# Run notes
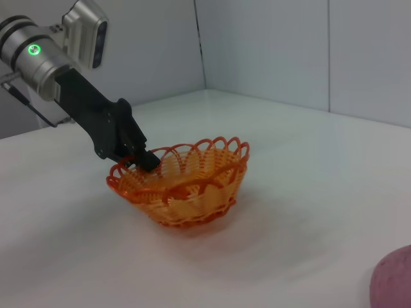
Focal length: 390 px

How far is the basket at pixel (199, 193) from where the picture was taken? Depth: 32.2 centimeters.
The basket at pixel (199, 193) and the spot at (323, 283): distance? approx 11.6 centimeters
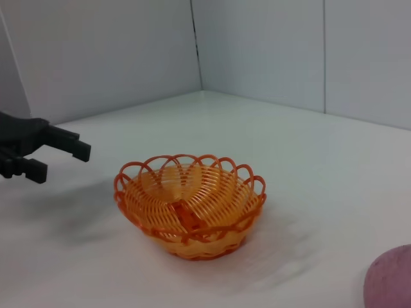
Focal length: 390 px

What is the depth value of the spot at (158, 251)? Around 33.3 centimeters.
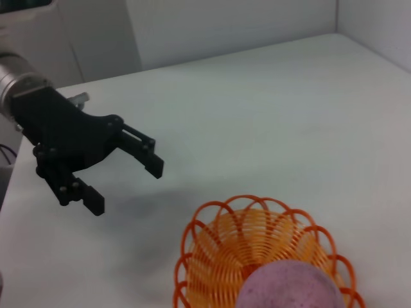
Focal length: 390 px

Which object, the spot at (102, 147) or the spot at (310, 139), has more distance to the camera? My answer is the spot at (310, 139).
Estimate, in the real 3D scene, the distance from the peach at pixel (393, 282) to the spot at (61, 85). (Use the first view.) That's roughly 31.8 centimeters.
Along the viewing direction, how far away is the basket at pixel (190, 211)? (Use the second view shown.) The depth is 37.8 centimeters.
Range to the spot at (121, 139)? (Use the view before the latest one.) Roughly 66.1 centimeters from the viewpoint.
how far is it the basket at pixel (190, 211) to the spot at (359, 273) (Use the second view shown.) ~16.2 centimeters
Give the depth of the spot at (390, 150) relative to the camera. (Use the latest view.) Approximately 45.2 centimeters.
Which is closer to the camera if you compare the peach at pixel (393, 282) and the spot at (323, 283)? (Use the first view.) The peach at pixel (393, 282) is nearer.
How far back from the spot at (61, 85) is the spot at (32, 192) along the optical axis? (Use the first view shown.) 11.7 centimeters behind.
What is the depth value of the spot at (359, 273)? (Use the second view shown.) Somewhere near 27.9 centimeters.
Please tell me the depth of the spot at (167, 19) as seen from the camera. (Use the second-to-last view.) I'd say 89.4 centimeters.
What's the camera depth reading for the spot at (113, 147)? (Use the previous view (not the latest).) It's roughly 62.4 centimeters from the lens.
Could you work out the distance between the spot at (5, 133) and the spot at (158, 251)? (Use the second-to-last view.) Around 19.4 centimeters.
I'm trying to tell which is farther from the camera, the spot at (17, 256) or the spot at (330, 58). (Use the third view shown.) the spot at (330, 58)
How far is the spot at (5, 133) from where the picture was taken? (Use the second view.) It's roughly 38.3 centimeters from the lens.
